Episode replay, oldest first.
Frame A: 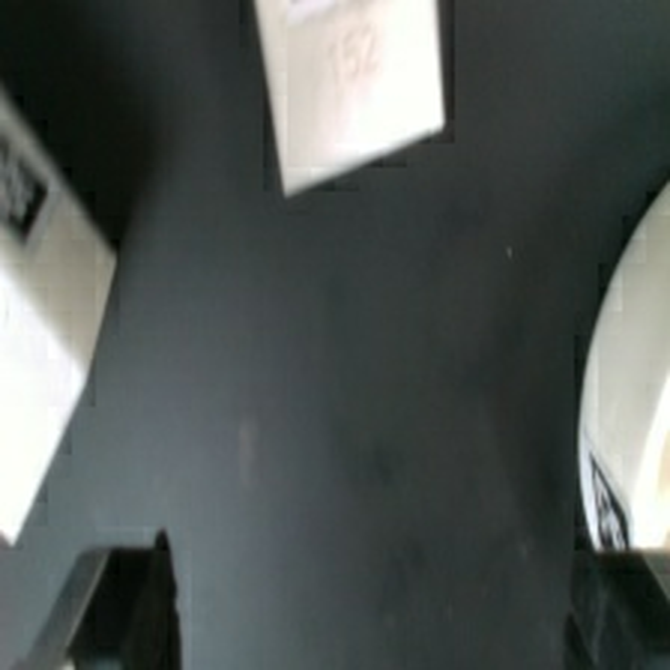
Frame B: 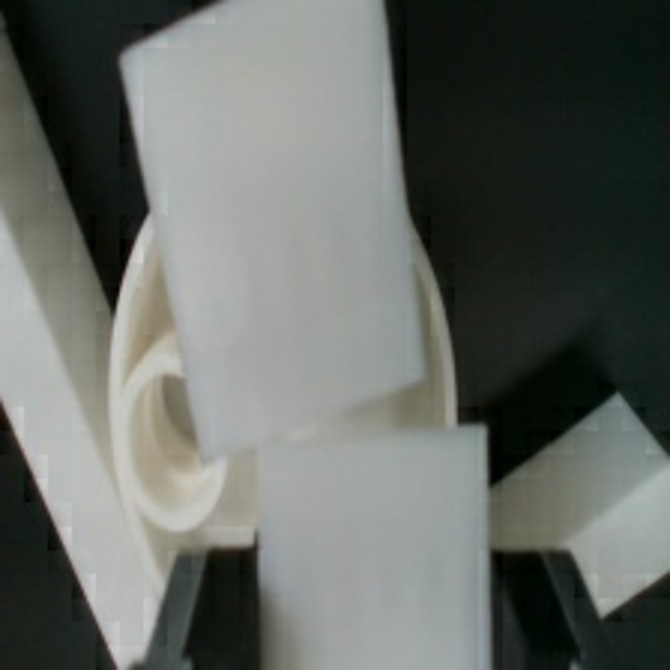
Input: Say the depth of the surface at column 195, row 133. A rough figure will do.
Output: Estimated at 95 millimeters.
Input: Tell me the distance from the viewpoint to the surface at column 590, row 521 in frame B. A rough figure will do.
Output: That's 141 millimeters.
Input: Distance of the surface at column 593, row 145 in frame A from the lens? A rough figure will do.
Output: Looks like 136 millimeters.
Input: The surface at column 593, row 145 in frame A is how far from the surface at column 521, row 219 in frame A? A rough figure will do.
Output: approx 22 millimeters
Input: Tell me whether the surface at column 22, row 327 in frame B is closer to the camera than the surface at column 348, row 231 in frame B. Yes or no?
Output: No.
